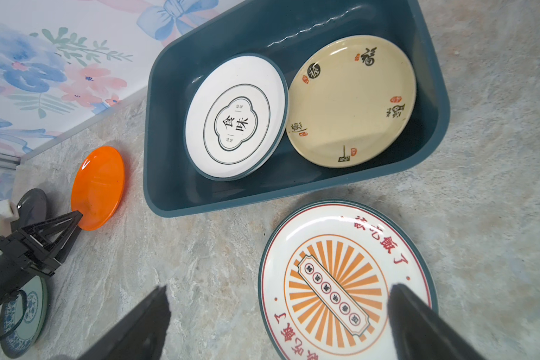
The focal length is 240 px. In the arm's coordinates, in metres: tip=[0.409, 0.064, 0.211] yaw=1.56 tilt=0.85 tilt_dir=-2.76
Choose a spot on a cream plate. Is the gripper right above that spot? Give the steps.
Cream plate: pixel (339, 253)
Where the gripper would land: (341, 264)
Offset right in the image: about -0.001 m
Offset up in the image: about 0.011 m
Image right, in the arm's axes = (cos(yaw), sin(yaw)) = (cos(1.56), sin(1.56)) = (0.011, 1.000)
Image up, in the arm's axes = (-sin(yaw), cos(yaw)) = (-1.000, 0.011)
Move = offset right * image right + offset up * image up = -0.001 * (0.011, 1.000) + 0.011 * (-1.000, 0.011) = (-0.011, -0.001) m
New position = tip + move = (0.409, 0.064) + (-0.011, -0.001) = (0.398, 0.063) m
Length of the move = sqrt((-0.011)^2 + (-0.001)^2) = 0.011 m
Lined up (within 0.02 m)? 0.011 < 0.02, so yes
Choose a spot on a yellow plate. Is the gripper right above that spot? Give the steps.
Yellow plate: pixel (353, 86)
Where the gripper would land: (341, 264)
Offset right in the image: about 0.035 m
Offset up in the image: about 0.190 m
Image right, in the arm's axes = (cos(yaw), sin(yaw)) = (cos(1.56), sin(1.56)) = (0.011, 1.000)
Image up, in the arm's axes = (-sin(yaw), cos(yaw)) = (-1.000, 0.011)
Move = offset right * image right + offset up * image up = 0.035 * (0.011, 1.000) + 0.190 * (-1.000, 0.011) = (-0.190, 0.037) m
New position = tip + move = (0.409, 0.064) + (-0.190, 0.037) = (0.219, 0.101) m
Length of the move = sqrt((-0.190)^2 + 0.037^2) = 0.194 m
Lined up (within 0.02 m)? 0.194 >= 0.02, so no
